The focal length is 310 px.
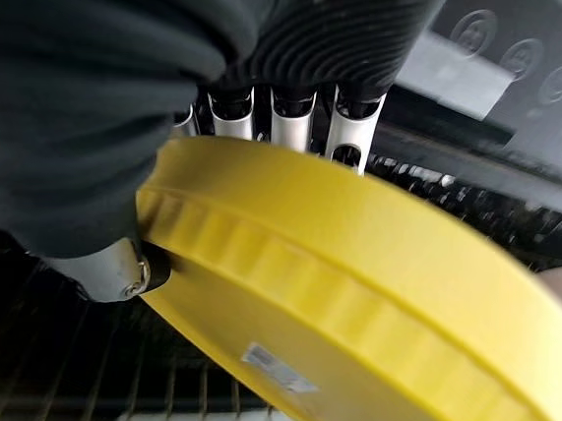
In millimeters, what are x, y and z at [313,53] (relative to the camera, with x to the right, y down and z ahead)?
(8, -38, 79)

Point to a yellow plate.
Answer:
(354,293)

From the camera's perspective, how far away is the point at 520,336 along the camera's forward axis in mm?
76

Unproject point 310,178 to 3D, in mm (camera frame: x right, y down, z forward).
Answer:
(8, -9, 88)

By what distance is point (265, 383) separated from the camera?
8.70 inches

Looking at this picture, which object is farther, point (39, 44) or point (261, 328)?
point (261, 328)

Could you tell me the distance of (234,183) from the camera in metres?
0.084

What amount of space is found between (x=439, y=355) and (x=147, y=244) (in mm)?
84

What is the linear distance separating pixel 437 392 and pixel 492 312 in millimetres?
23

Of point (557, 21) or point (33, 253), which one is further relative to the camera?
point (557, 21)

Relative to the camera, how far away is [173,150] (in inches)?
3.91

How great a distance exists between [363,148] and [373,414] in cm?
15.0

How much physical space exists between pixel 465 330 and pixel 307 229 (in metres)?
0.043

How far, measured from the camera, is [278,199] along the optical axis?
0.081 m

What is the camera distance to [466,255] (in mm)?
81

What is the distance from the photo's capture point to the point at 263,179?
0.279ft

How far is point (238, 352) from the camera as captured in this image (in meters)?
0.205

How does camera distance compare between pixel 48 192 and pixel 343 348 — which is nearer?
pixel 48 192
